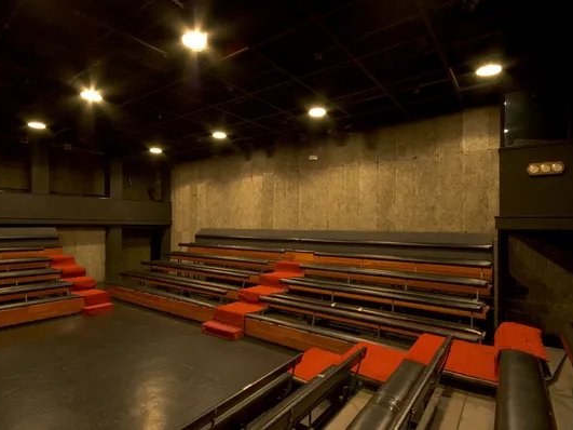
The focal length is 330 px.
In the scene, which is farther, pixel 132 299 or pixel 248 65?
pixel 132 299

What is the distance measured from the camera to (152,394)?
117 inches

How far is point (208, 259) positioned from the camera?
6.80 meters

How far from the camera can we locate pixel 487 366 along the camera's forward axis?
2.58 m

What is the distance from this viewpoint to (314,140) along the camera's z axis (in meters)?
6.95

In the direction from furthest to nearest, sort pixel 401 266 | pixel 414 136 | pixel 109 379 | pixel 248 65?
1. pixel 414 136
2. pixel 401 266
3. pixel 248 65
4. pixel 109 379

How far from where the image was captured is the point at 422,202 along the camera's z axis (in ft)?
18.3

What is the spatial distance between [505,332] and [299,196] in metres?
4.72

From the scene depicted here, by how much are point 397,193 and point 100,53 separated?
478 centimetres

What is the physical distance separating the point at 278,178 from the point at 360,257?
307 cm

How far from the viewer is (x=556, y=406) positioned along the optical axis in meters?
2.28

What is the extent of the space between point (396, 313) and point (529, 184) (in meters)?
1.97

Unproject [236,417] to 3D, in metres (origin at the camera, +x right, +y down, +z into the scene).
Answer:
(-0.27, 1.12, 1.82)

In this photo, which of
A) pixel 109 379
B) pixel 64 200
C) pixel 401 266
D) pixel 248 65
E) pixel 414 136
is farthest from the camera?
pixel 64 200

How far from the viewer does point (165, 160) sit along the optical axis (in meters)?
9.52

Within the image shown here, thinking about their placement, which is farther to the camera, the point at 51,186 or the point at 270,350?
the point at 51,186

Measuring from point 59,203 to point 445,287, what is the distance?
7.99m

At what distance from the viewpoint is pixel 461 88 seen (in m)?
4.48

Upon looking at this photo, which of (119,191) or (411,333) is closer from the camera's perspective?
(411,333)

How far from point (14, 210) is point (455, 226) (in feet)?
27.8

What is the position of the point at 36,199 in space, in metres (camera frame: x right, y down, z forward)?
(-5.44, -0.34, 7.12)

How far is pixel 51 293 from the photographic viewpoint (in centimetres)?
578

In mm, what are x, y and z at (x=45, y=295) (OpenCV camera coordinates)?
(-4269, 1426, 5821)
